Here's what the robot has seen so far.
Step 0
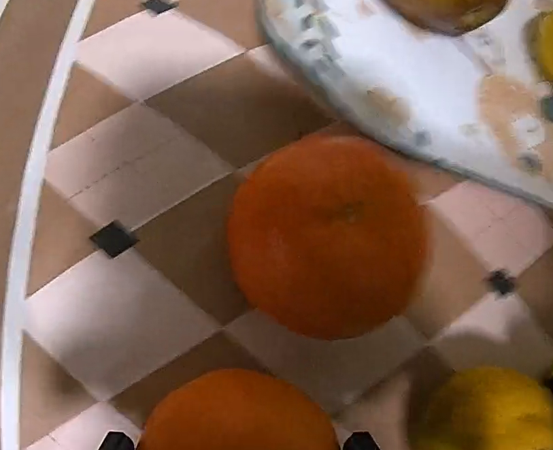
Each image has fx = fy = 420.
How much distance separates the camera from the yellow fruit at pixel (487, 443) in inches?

3.9 in.

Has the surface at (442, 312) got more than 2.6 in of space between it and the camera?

Yes.

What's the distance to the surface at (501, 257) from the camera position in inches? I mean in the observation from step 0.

6.9 in.

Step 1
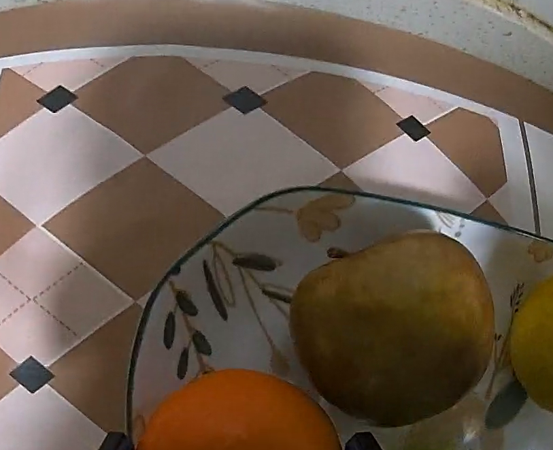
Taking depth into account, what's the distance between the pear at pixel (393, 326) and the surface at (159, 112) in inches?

5.1 in.

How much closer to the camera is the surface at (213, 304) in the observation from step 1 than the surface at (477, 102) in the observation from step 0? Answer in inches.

1.9 in.

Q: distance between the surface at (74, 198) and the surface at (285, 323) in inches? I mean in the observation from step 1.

3.9 in.

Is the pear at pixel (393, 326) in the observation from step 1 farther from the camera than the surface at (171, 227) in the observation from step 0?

No.

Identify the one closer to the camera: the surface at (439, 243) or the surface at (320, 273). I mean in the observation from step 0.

The surface at (320, 273).

